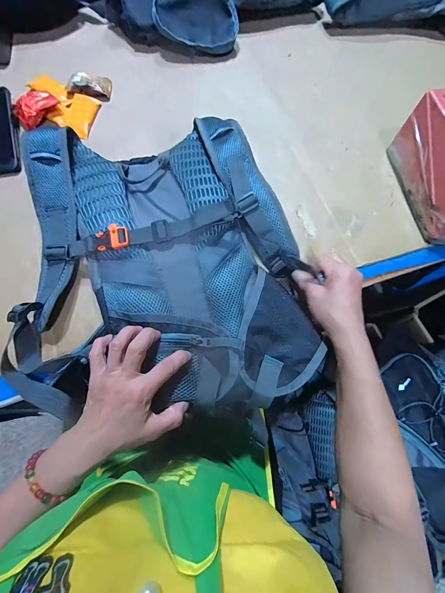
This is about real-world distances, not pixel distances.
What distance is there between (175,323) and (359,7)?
825mm

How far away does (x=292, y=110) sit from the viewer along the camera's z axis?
1.760 ft

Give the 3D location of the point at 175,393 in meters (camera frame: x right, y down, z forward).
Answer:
(-0.055, 0.113, 0.310)

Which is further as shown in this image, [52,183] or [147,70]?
[147,70]

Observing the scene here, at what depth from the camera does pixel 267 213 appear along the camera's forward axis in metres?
0.377

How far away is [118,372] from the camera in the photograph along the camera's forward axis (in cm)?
28.4

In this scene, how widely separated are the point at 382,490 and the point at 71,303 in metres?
0.432

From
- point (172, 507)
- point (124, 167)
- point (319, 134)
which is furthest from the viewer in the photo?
point (319, 134)

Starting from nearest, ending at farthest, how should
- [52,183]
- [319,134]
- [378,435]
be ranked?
[378,435] → [52,183] → [319,134]

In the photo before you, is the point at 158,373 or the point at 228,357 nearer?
the point at 158,373

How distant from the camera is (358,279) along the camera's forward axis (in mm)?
316

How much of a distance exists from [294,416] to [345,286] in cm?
49.1

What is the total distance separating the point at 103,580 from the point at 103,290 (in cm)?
27.7

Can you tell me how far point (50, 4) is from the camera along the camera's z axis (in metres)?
0.600

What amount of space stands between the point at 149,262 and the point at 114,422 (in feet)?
0.658

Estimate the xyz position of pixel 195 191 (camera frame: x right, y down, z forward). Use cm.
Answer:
(-3.9, -14.7, 39.1)

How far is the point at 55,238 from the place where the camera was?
0.384 metres

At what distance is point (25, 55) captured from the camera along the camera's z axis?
1.961ft

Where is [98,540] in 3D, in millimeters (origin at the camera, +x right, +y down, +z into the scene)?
(-96, 190, 203)

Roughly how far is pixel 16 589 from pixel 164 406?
16.4 cm

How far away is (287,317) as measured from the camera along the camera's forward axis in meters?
0.349

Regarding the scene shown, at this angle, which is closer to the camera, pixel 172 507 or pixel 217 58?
pixel 172 507

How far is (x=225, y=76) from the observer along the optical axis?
22.84 inches
